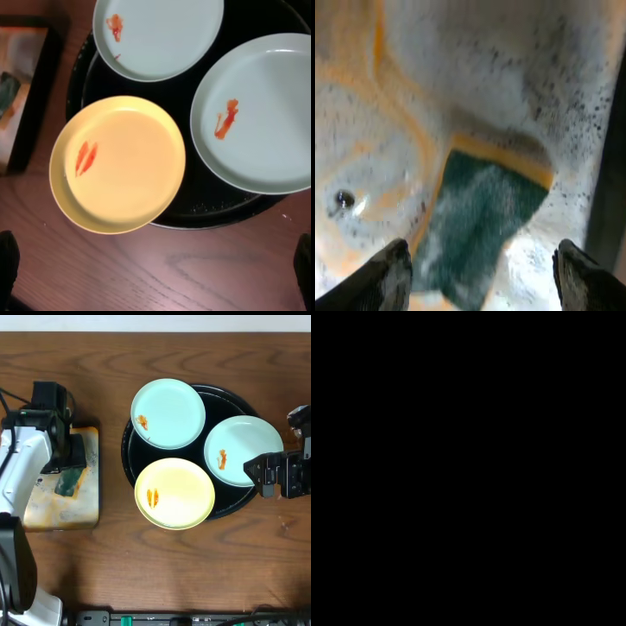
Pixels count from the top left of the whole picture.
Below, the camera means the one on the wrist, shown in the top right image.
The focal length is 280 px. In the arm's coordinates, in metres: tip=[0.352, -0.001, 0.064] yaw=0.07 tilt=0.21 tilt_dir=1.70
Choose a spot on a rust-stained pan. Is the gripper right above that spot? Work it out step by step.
Rust-stained pan: at (376, 103)
Where the gripper would land: (481, 201)
Offset right in the picture: about -0.054 m
Offset up in the picture: about 0.046 m
Picture right, in the arm's axes = (cos(yaw), sin(yaw)) = (cos(0.07), sin(0.07)) = (0.998, 0.070)
Picture up, in the arm's axes = (-sin(yaw), cos(yaw)) = (-0.070, 0.998)
Move = offset right * picture right + offset up * picture up = -0.054 * (0.998, 0.070) + 0.046 * (-0.070, 0.998) = (-0.057, 0.042) m
Goal = tip + move = (0.352, -0.001) + (-0.057, 0.042) = (0.295, 0.041) m
Distance to move = sqrt((-0.057)^2 + 0.042^2) = 0.071 m
Lined up (within 0.02 m)? 0.071 >= 0.02, so no
